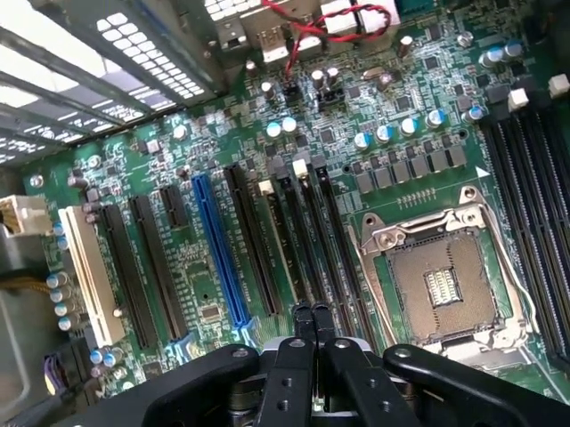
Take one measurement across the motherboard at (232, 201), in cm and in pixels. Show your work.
Physical span ≈ 30.3 cm
Endpoints: (46, 201), (563, 201)
Apparent span = 563 − 46 = 517 px
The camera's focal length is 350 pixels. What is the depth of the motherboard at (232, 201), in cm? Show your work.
Depth = focal length × physical span ÷ apparent span = 350 × 30.3 ÷ 517 = 20.5 cm
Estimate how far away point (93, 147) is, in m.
0.218
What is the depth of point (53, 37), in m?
0.119
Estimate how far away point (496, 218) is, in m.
0.193
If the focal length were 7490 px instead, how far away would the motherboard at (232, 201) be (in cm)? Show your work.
Depth = focal length × physical span ÷ apparent span = 7490 × 30.3 ÷ 517 = 439.0 cm
